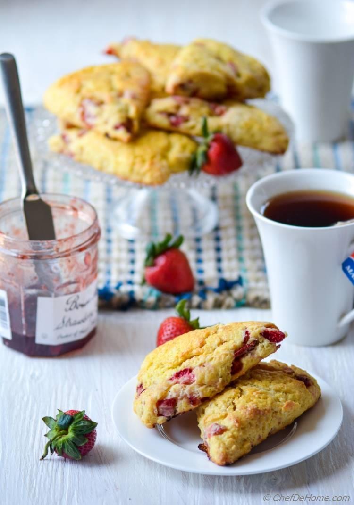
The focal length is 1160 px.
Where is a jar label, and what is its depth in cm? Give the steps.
Position in the image: (66, 317)
Endpoints: (35, 335), (97, 298)
Size in the image = √((97 − 35)² + (335 − 298)²) = 72 px
Actual size ≈ 5.2 cm
Distance from the camera = focal length × actual size ÷ size in the image = 1160 × 5.2 ÷ 72 = 83.8 cm
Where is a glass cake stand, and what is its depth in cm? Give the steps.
Position in the image: (163, 199)
Endpoints: (37, 162), (273, 164)
Size in the image = √((273 − 37)² + (164 − 162)²) = 236 px
Actual size ≈ 20.4 cm
Distance from the camera = focal length × actual size ÷ size in the image = 1160 × 20.4 ÷ 236 = 100.3 cm
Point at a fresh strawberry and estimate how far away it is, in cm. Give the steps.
Position in the image: (168, 267)
Endpoints: (157, 242), (179, 292)
Size in the image = √((179 − 157)² + (292 − 242)²) = 55 px
Actual size ≈ 4.2 cm
Distance from the camera = focal length × actual size ÷ size in the image = 1160 × 4.2 ÷ 55 = 88.6 cm
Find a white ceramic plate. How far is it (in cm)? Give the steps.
Position in the image: (259, 460)
Endpoints: (122, 436), (334, 436)
Size in the image = 334 − 122 = 212 px
Actual size ≈ 13.3 cm
Distance from the camera = focal length × actual size ÷ size in the image = 1160 × 13.3 ÷ 212 = 72.8 cm
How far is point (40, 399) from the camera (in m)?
0.801
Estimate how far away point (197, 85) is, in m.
0.960
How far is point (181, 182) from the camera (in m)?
0.939
